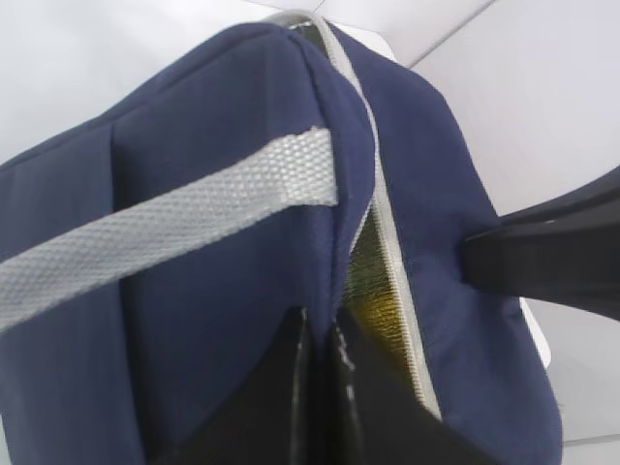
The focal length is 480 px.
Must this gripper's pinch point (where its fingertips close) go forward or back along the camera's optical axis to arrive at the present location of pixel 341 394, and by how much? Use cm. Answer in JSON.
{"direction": "back", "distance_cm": 4.0}

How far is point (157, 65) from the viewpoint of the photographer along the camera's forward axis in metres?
0.455

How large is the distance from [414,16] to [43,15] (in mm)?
556

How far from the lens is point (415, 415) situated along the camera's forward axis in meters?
0.073

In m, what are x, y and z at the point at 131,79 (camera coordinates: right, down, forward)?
(-0.159, -0.122, 0.427)

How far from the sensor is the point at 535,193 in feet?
2.523

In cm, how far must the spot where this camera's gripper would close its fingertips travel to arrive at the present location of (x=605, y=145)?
72.9

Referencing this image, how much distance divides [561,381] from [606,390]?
0.063 m

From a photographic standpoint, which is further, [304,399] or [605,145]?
[605,145]

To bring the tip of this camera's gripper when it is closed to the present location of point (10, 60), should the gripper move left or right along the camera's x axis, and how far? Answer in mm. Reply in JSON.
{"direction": "left", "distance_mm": 228}

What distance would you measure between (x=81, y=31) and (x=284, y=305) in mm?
400

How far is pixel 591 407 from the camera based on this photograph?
0.738 m

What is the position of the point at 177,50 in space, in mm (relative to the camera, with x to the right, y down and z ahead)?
(-132, -166, 480)

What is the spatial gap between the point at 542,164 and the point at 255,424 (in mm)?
791

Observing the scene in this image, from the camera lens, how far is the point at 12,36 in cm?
37.0

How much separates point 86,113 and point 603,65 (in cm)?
68.2

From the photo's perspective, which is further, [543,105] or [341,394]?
[543,105]

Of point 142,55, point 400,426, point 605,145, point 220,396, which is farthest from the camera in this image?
point 605,145

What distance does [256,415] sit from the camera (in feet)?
0.238

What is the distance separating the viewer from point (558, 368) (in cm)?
76.4

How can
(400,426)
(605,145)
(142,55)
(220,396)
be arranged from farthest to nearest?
(605,145) > (142,55) > (220,396) > (400,426)

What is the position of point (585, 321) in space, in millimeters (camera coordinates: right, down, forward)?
(419, 158, 731)

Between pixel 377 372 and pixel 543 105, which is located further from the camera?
pixel 543 105

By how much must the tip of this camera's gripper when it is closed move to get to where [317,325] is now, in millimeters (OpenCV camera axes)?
(-1, -12, -15)

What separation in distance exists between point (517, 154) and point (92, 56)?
644mm

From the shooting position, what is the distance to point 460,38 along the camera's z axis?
83.4cm

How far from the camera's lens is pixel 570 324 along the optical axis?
74.8 centimetres
